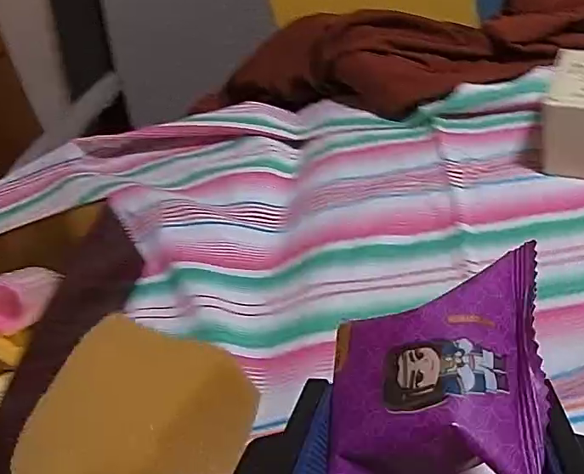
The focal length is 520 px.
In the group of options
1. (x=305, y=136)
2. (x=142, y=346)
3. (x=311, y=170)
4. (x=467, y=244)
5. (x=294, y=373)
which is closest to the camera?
(x=142, y=346)

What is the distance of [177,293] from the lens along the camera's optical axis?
0.304m

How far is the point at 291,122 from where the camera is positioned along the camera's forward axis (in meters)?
0.459

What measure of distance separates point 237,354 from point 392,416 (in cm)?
16.5

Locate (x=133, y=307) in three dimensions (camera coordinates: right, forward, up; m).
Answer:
(-0.100, 0.314, -0.042)

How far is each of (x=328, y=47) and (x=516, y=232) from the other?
0.251 m

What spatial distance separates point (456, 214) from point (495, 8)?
76.6 centimetres

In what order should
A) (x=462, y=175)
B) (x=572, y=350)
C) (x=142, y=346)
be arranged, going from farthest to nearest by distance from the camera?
(x=462, y=175), (x=572, y=350), (x=142, y=346)

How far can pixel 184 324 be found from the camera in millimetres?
280

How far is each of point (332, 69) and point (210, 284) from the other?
231 mm

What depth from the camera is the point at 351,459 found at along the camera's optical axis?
0.100 meters

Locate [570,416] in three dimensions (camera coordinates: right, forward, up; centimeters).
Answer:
(9.9, 16.4, -6.7)

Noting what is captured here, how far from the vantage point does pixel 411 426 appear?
3.54 inches

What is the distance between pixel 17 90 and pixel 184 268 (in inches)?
55.29

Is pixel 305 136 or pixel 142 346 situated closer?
pixel 142 346

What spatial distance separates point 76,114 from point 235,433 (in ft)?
3.136

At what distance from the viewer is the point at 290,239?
32.0cm

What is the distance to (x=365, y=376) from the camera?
4.14 inches

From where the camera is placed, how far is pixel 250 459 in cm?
9.1

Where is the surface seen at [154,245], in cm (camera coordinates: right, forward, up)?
(-9.5, 35.2, -0.5)

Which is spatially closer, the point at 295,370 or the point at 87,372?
the point at 87,372

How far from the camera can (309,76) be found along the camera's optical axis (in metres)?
0.454

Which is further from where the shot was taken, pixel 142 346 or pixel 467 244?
pixel 467 244
